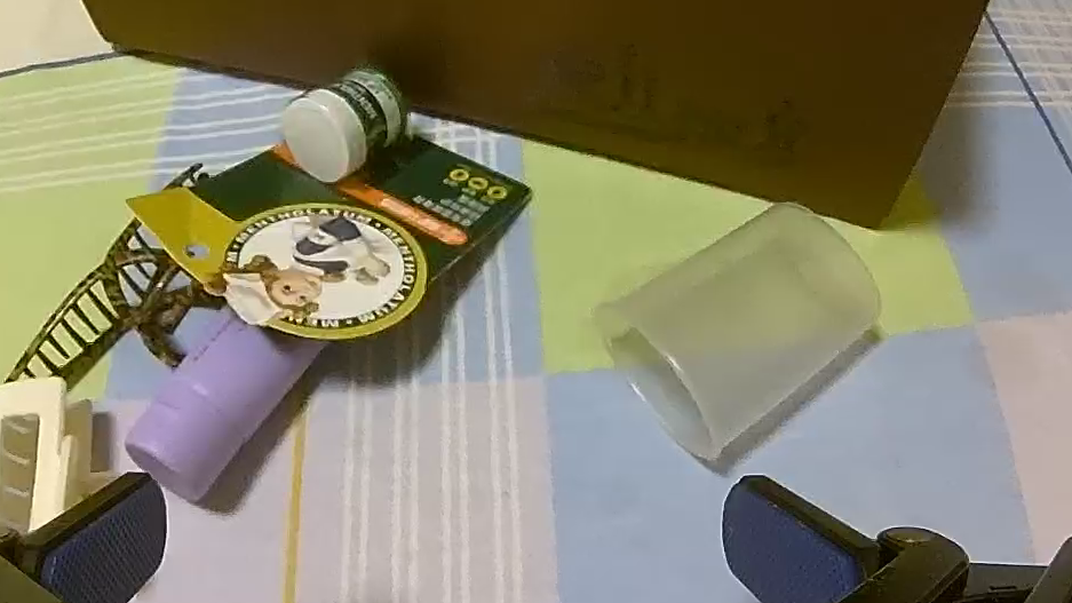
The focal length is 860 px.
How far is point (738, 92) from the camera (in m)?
0.264
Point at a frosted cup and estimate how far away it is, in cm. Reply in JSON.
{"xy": [717, 340], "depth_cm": 24.5}
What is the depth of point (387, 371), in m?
0.283
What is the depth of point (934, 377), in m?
0.257
